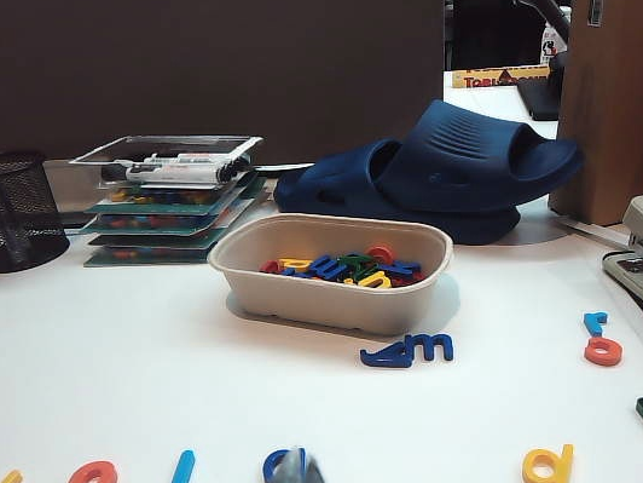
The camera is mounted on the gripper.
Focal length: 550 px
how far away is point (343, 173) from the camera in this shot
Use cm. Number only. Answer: 56.6
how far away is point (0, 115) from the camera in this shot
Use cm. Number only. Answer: 72.5
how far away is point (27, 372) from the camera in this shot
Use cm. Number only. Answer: 40.7
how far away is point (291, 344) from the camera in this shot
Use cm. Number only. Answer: 40.4
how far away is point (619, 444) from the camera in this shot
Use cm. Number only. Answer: 28.9
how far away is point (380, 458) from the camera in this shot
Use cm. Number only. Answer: 29.9
